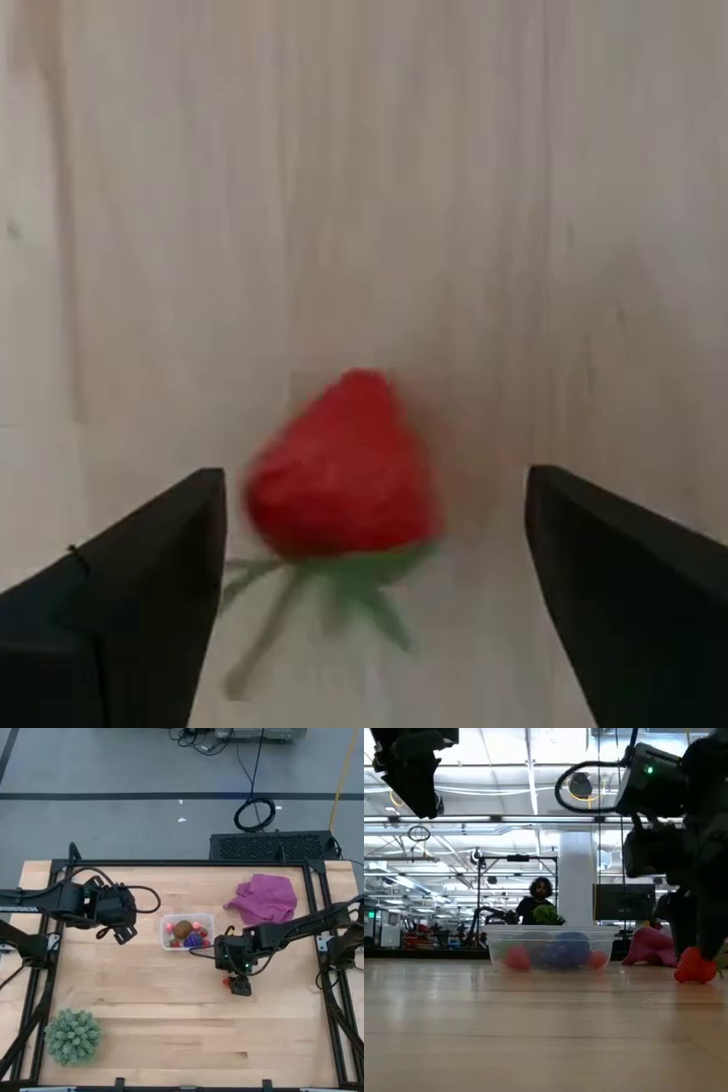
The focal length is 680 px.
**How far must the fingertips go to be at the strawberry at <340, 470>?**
0.7 cm

